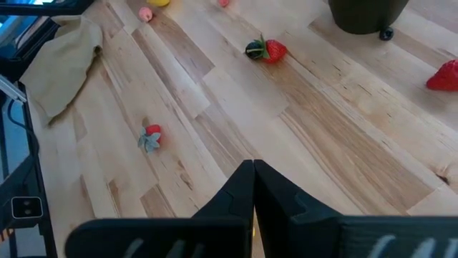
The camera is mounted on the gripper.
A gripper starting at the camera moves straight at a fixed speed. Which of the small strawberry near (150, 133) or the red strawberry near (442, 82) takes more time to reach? The small strawberry
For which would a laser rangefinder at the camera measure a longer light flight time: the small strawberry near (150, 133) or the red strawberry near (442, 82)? The small strawberry
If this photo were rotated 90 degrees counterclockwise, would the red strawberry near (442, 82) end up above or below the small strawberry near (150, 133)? Above
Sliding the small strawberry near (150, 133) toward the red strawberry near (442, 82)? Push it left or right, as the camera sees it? Right
